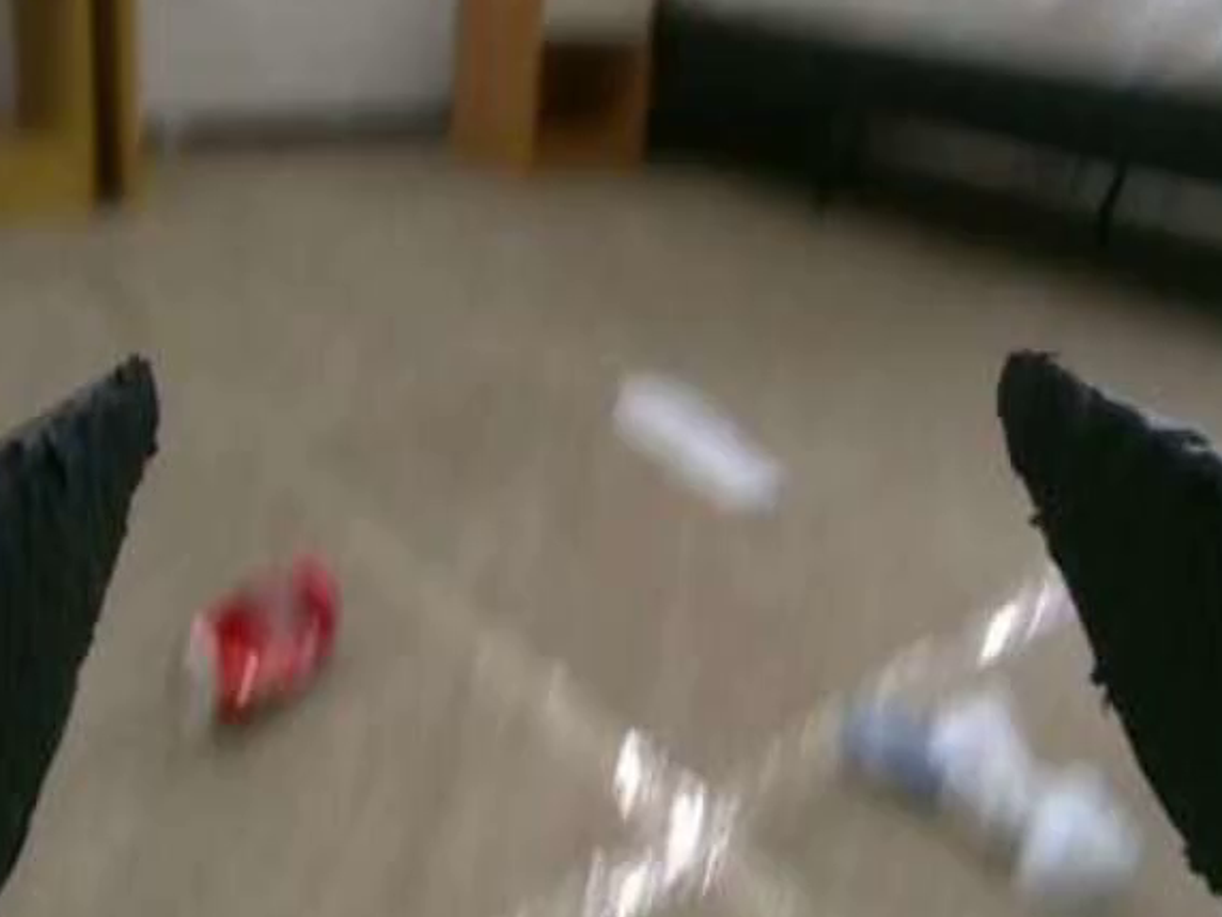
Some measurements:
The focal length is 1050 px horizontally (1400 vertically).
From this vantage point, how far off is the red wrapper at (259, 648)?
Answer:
0.740m
